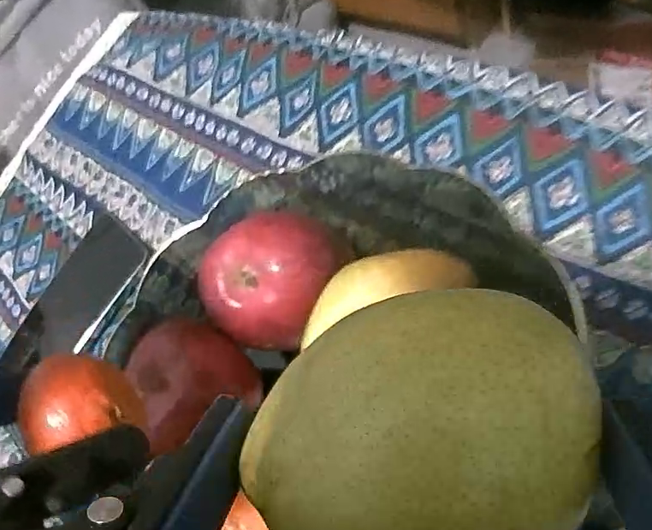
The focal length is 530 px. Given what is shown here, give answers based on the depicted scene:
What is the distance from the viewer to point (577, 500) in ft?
0.284

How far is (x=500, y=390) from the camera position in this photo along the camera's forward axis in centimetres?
8.4

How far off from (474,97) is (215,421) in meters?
0.235

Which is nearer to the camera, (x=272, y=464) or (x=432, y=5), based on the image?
(x=272, y=464)

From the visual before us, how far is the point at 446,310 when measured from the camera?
3.83 inches

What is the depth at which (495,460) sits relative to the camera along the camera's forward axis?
0.078 metres

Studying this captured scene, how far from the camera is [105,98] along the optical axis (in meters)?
0.410

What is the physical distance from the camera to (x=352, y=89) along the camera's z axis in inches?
12.16

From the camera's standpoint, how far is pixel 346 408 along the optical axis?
3.57 inches

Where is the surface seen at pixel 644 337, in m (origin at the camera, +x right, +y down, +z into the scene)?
(0.133, 0.031, 0.192)

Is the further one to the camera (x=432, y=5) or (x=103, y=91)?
(x=432, y=5)

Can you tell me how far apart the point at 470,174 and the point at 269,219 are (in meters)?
0.106

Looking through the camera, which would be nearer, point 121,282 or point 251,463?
point 251,463

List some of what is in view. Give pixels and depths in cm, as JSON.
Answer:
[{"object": "big green pear", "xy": [422, 467], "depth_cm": 8.1}]

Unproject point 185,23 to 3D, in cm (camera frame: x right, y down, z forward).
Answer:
(-12.8, -20.4, 41.1)

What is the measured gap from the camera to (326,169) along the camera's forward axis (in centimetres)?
25.7

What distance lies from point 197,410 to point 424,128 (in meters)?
0.187

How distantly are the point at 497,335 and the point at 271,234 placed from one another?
16.0 centimetres
